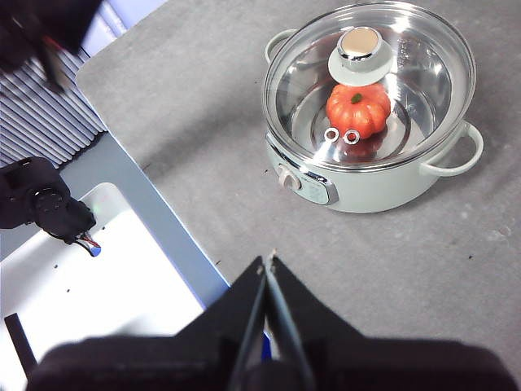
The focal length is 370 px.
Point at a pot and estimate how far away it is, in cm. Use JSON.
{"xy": [383, 175], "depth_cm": 39.3}
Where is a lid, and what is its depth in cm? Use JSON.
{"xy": [370, 76], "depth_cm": 39.6}
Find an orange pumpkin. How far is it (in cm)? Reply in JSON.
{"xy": [359, 110], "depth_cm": 45.4}
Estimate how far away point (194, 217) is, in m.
0.562
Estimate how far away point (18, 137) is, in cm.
144.3
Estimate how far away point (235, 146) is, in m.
0.602
